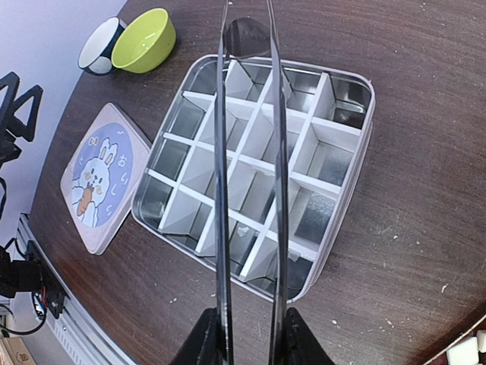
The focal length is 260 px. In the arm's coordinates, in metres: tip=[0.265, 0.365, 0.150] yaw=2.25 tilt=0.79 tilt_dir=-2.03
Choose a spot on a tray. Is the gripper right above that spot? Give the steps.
Tray: pixel (329, 102)
Going straight down, the gripper lands at: (297, 290)
Error right in the image: about 0.036 m
Error up in the image: about 0.152 m
Image right, in the arm's axes = (cos(yaw), sin(yaw)) = (cos(2.25), sin(2.25)) = (-0.628, 0.778)
Image up, in the arm's axes = (-sin(yaw), cos(yaw)) = (-0.778, -0.628)
Move = error right * image right + error up * image up = 0.036 * (-0.628, 0.778) + 0.152 * (-0.778, -0.628) = (-0.141, -0.067) m
Target = tip + move = (0.265, 0.365) + (-0.141, -0.067) = (0.124, 0.298) m
Distance to move = sqrt((-0.141)^2 + (-0.067)^2) = 0.156 m
Lined up (within 0.02 m)? 0.156 >= 0.02, so no
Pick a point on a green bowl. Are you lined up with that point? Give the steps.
Green bowl: pixel (150, 28)
Going straight down, the gripper lands at: (297, 290)
Error right in the image: about -0.205 m
Error up in the image: about 0.369 m
Image right, in the arm's axes = (cos(yaw), sin(yaw)) = (cos(2.25), sin(2.25)) = (-0.628, 0.778)
Image up, in the arm's axes = (-sin(yaw), cos(yaw)) = (-0.778, -0.628)
Move = error right * image right + error up * image up = -0.205 * (-0.628, 0.778) + 0.369 * (-0.778, -0.628) = (-0.158, -0.391) m
Target = tip + move = (0.265, 0.365) + (-0.158, -0.391) = (0.107, -0.026) m
Distance to move = sqrt((-0.158)^2 + (-0.391)^2) = 0.422 m
Lined up (within 0.02 m)? 0.422 >= 0.02, so no
